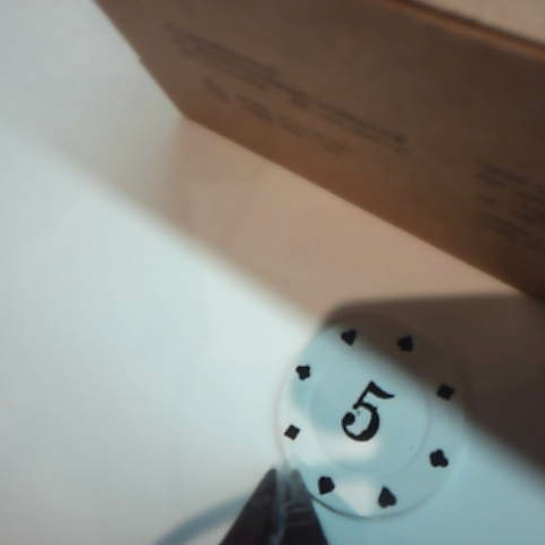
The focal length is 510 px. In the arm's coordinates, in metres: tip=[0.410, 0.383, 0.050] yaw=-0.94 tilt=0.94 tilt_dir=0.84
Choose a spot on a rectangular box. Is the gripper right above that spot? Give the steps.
Rectangular box: at (474, 172)
Where the gripper would land: (302, 471)
Offset right in the picture ~ 0.037 m
Offset up in the picture ~ 0.041 m
Picture right, in the arm's axes = (cos(yaw), sin(yaw)) = (cos(-0.94), sin(-0.94)) = (0.590, -0.808)
Picture up, in the arm's axes = (-sin(yaw), cos(yaw)) = (0.808, 0.590)
Move = offset right * picture right + offset up * picture up = 0.037 * (0.590, -0.808) + 0.041 * (0.808, 0.590) = (0.055, -0.006) m
Goal = tip + move = (0.410, 0.383) + (0.055, -0.006) = (0.465, 0.377) m
Distance to move = sqrt(0.055**2 + (-0.006)**2) = 0.055 m
Lined up (within 0.02 m)? 0.055 >= 0.02, so no
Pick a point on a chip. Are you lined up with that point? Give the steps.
Chip: at (366, 416)
Where the gripper would land: (302, 471)
Offset right in the picture ~ 0.013 m
Offset up in the picture ~ 0.011 m
Picture right, in the arm's axes = (cos(yaw), sin(yaw)) = (cos(-0.94), sin(-0.94)) = (0.590, -0.808)
Picture up, in the arm's axes = (-sin(yaw), cos(yaw)) = (0.808, 0.590)
Move = offset right * picture right + offset up * picture up = 0.013 * (0.590, -0.808) + 0.011 * (0.808, 0.590) = (0.017, -0.004) m
Goal = tip + move = (0.410, 0.383) + (0.017, -0.004) = (0.427, 0.379) m
Distance to move = sqrt(0.017**2 + (-0.004)**2) = 0.017 m
Lined up (within 0.02 m)? 0.017 < 0.02, so yes
